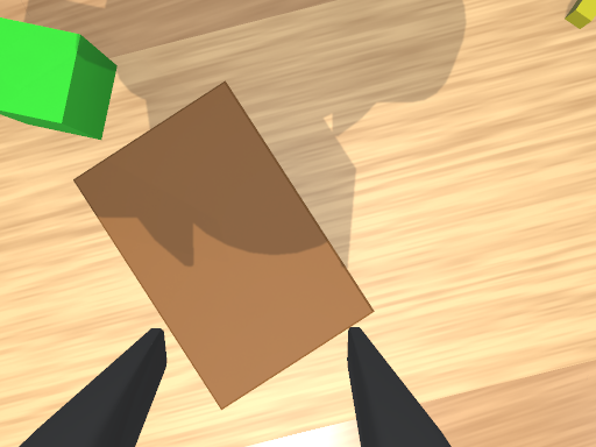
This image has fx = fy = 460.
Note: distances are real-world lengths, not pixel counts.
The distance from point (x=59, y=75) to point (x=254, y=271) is 13.9 centimeters.
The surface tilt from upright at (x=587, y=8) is 89°.
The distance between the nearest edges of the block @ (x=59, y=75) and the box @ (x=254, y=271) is 4.5 centimeters.
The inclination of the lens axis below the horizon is 90°.
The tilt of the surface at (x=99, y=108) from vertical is 0°.
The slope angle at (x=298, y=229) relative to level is 0°.
